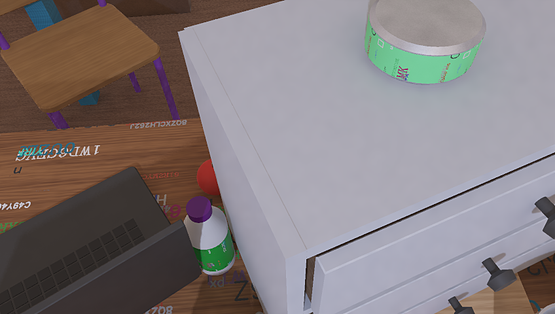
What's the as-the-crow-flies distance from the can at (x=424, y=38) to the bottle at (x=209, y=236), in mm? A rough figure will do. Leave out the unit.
343
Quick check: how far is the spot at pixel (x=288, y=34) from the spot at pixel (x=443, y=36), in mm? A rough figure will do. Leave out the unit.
125
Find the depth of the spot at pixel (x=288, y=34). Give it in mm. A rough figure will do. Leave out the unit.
355
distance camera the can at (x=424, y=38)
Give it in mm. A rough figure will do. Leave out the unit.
291
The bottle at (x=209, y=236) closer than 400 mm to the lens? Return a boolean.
false
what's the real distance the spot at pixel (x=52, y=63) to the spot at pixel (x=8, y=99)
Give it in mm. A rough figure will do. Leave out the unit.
767
